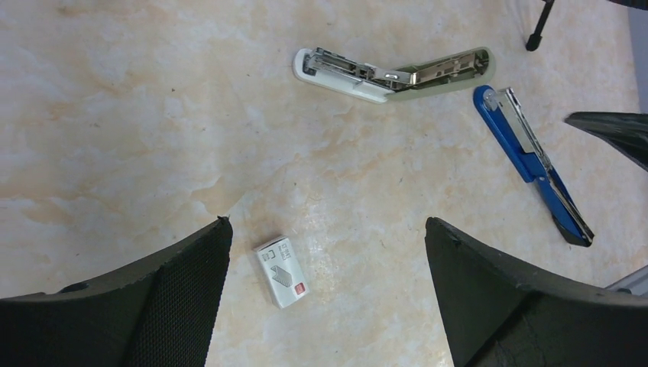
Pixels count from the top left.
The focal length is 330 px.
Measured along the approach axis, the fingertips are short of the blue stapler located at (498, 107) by 262 millimetres.
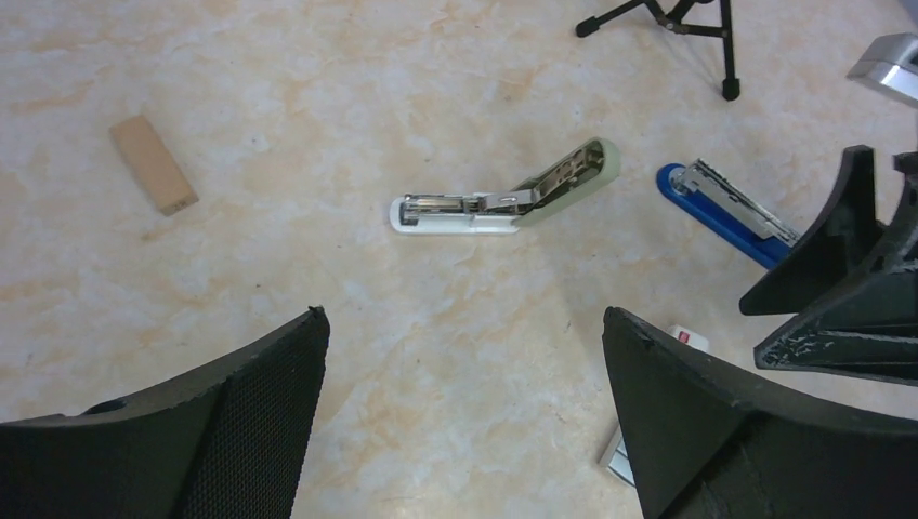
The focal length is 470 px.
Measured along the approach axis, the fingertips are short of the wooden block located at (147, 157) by 190 millimetres.
